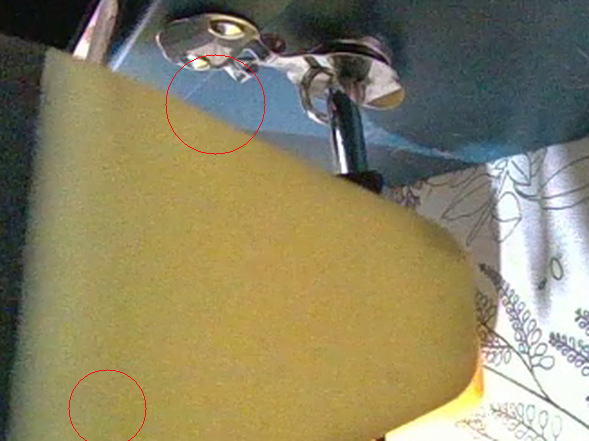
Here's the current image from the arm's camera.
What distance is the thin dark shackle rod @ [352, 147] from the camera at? It's about 0.104 meters away.
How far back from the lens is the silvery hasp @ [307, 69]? It's 0.104 meters away.
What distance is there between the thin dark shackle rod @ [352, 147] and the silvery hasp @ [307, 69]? About 0.013 meters.
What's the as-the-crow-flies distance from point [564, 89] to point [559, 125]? Looks like 0.016 meters.
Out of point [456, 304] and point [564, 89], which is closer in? Going with point [456, 304].
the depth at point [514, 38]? The depth is 0.088 meters.
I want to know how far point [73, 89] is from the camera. It's 0.049 meters away.
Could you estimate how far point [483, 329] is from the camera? 0.131 meters or so.
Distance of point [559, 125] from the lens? I'd estimate 0.115 meters.
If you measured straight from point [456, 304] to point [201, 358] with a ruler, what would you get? That's roughly 0.035 meters.
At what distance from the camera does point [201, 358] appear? It's 0.050 meters away.
